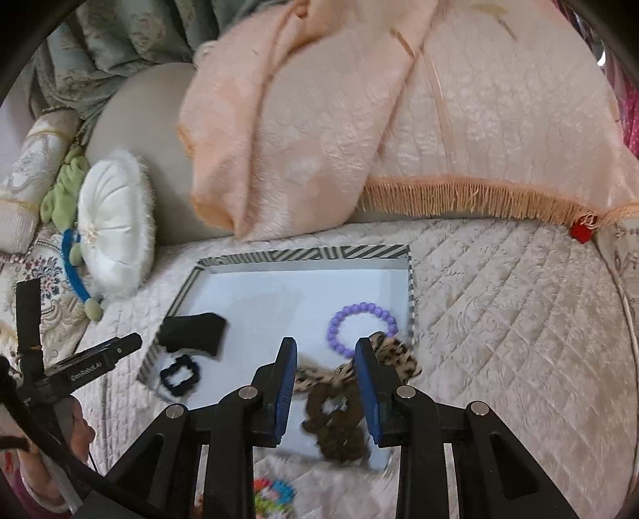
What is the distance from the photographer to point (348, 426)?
0.174 m

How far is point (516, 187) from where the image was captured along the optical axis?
0.788ft

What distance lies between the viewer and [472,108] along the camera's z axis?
0.642ft

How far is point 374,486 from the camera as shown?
0.491ft

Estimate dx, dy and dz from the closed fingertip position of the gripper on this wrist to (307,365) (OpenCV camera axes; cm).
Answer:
(-1.4, 3.8, 8.6)

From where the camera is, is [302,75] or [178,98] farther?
[178,98]

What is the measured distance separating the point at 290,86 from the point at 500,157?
301 mm

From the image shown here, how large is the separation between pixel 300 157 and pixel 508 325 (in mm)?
331

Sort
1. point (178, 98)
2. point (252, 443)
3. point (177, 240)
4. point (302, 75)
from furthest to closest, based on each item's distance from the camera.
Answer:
point (177, 240) > point (178, 98) > point (302, 75) > point (252, 443)

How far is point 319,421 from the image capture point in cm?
17.7

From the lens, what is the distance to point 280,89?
0.273 metres

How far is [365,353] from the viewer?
10.4 centimetres

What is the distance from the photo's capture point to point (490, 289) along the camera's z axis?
0.758 ft

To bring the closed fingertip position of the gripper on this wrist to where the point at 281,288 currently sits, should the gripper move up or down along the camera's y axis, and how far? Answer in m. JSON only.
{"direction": "up", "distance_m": 0.029}

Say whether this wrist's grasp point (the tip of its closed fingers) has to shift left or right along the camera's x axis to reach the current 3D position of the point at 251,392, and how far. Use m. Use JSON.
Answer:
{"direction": "left", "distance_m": 0.025}

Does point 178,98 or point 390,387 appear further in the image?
point 178,98

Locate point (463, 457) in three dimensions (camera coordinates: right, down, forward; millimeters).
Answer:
(43, 53, 51)

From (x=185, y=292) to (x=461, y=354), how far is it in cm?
38.5

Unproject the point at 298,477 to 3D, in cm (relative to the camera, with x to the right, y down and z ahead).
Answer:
(-2.1, 17.5, 17.0)

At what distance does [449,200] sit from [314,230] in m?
0.211

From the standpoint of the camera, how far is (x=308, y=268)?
12.99 inches

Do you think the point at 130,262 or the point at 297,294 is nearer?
the point at 297,294

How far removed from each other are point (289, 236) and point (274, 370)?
1.097ft

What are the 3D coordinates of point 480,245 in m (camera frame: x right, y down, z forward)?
(0.210, -0.050, 0.275)

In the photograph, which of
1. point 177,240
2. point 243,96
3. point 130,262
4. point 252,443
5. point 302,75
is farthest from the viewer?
point 177,240

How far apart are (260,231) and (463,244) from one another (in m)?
0.328

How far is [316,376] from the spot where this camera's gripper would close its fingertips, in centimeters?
9.1
